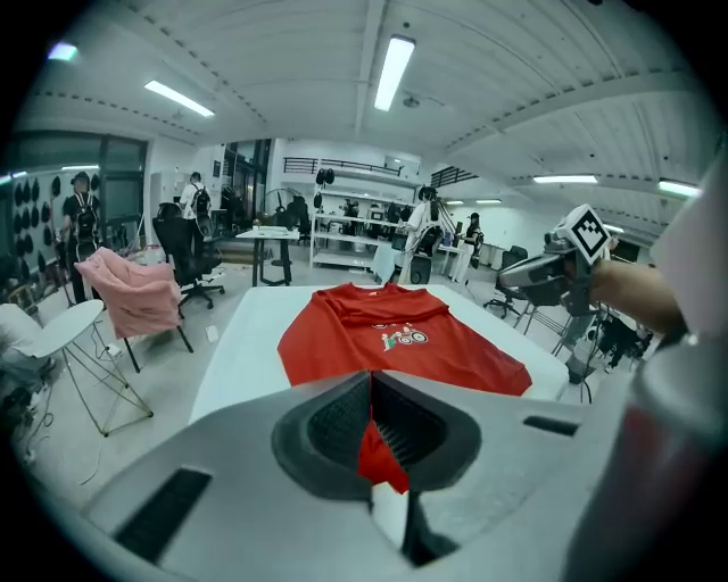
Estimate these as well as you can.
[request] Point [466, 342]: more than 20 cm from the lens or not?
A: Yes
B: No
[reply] A
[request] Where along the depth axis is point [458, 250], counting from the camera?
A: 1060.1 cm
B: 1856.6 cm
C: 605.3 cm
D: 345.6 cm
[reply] D
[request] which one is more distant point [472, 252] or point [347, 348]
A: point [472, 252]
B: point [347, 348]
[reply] A
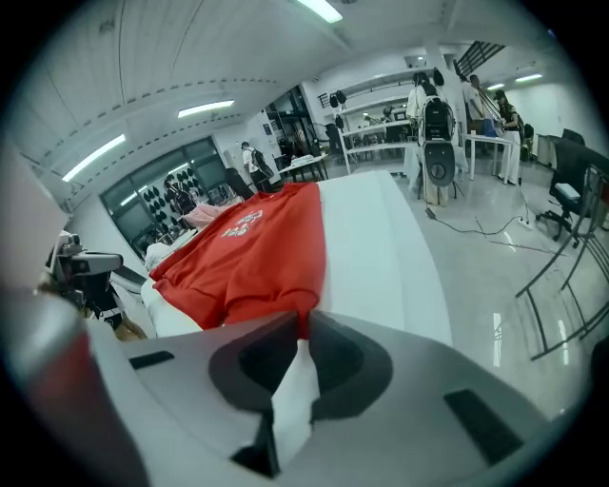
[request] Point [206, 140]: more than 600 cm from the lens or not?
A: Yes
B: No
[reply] B
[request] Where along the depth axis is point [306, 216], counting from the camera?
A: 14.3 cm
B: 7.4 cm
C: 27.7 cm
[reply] C
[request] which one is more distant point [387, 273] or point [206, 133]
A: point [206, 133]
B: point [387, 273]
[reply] A
